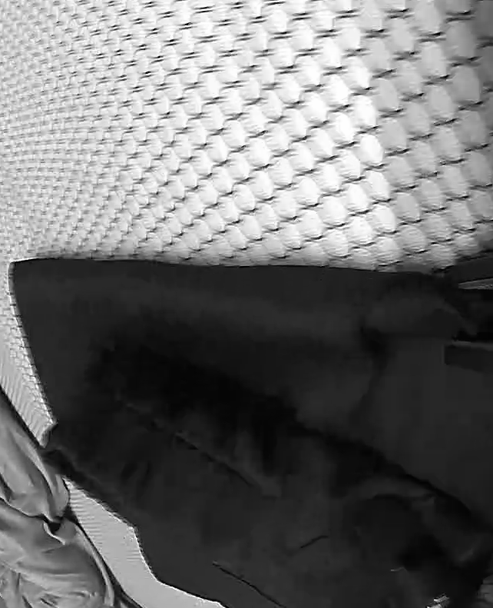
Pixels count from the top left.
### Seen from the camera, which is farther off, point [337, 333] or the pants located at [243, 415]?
the pants located at [243, 415]

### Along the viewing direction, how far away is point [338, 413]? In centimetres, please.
It's about 17.0 cm away.

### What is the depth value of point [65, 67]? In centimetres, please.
Depth: 20.3 cm.

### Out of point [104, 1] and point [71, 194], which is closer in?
The nearer one is point [104, 1].

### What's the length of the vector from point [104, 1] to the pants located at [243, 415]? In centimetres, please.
roughly 18.6 cm

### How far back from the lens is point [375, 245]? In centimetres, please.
14.0 cm or so.

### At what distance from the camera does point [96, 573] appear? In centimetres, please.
Roughly 82.5 cm.

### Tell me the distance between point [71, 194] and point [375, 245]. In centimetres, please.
Best guess: 17.6 cm.

